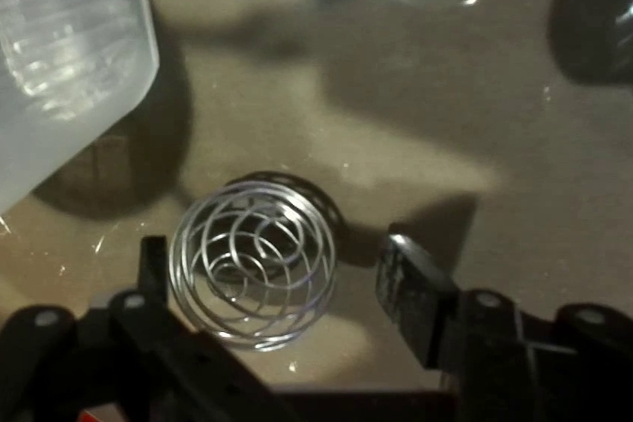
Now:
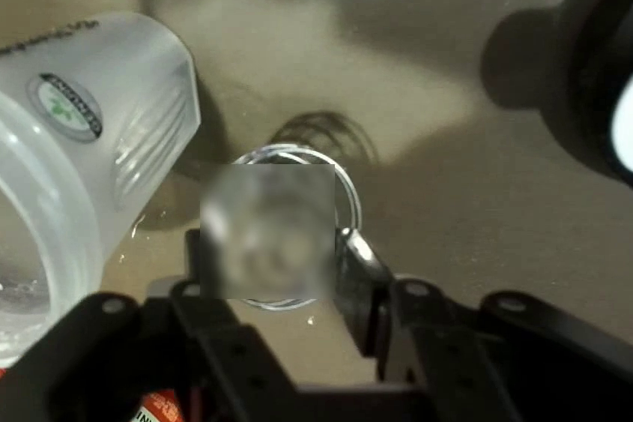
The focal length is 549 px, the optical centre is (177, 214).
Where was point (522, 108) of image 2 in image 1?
[608, 84]
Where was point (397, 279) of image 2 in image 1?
on the gripper
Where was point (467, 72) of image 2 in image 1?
[529, 28]
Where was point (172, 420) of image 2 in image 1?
out of view
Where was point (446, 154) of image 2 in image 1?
[489, 149]
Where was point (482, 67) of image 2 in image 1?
[552, 20]
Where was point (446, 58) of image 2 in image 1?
[499, 7]
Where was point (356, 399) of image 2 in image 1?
on the gripper
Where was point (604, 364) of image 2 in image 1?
on the gripper
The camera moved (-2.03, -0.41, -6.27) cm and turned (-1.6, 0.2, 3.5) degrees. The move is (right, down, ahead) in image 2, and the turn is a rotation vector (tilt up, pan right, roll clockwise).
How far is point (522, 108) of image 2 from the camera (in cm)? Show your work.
Match in image 1: (608, 84)
Lens distortion: small
With the camera's turn undone = (608, 84) rotated by (1.6, -0.2, -3.5) degrees = (599, 42)
Parallax in x = 599 - 522 = 77 px
Pixels from centre = 599 - 177 = 422 px
Depth = (focal length * move right - pixels from centre * move ahead) / parallax = (549 * (-2.03) - 422 * (-6.27)) / 77 = (-1114.47 - (-2645.94)) / 77 = 1531.47 / 77 = 19.9 cm
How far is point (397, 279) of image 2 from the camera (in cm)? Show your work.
Match in image 1: it moves with the camera, so can't triangulate
Depth: about 13.5 cm
